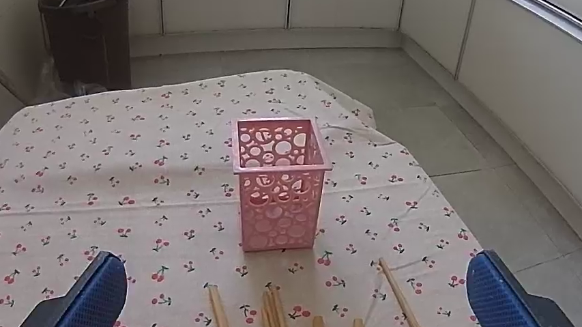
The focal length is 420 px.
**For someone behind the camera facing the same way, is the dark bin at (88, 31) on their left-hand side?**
yes

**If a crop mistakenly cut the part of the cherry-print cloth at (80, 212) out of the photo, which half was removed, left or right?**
left

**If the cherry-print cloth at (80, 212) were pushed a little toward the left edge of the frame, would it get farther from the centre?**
yes

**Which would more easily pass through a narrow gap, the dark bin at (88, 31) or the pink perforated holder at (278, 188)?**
the pink perforated holder

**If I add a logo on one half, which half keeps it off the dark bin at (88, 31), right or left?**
right

